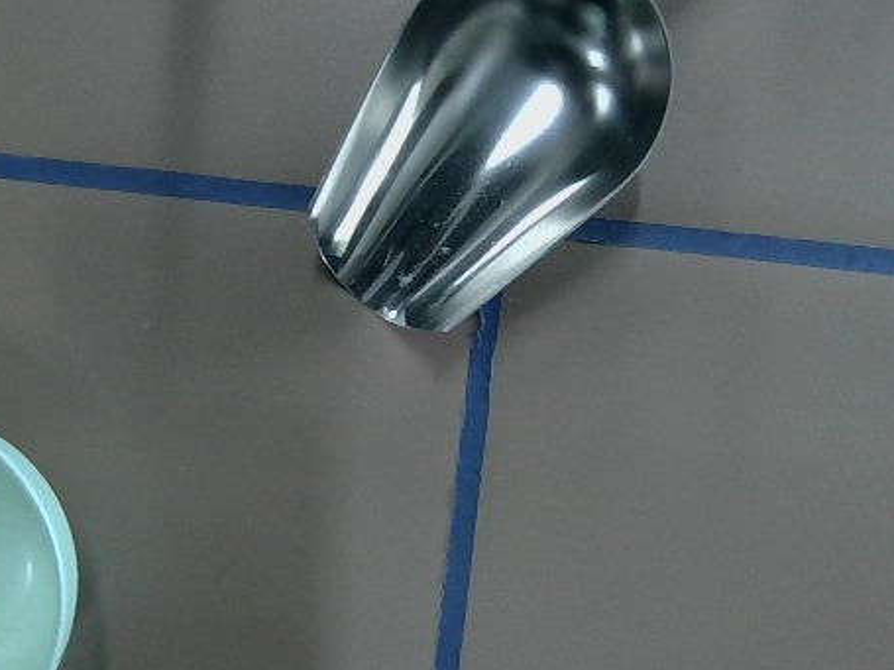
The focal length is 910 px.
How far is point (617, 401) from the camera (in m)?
0.355
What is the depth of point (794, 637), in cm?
35.2
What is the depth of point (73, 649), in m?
0.362
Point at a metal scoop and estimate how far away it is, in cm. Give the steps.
Position in the image: (517, 99)
Endpoints: (413, 15), (647, 148)
Apparent size = √((647 - 413)² + (148 - 15)²) = 269 px
True size ≈ 9.5 cm
Depth = focal length · true size / apparent size = 910 · 9.5 / 269 = 32.1 cm
